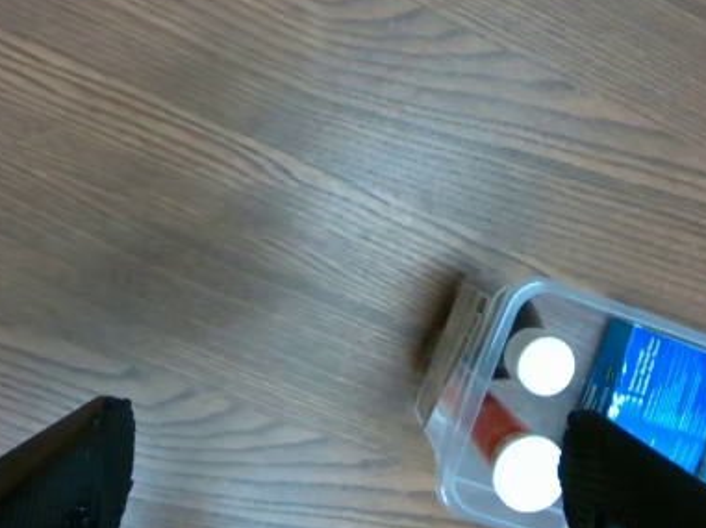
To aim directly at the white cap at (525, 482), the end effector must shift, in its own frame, down.
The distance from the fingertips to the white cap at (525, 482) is 0.211 metres.
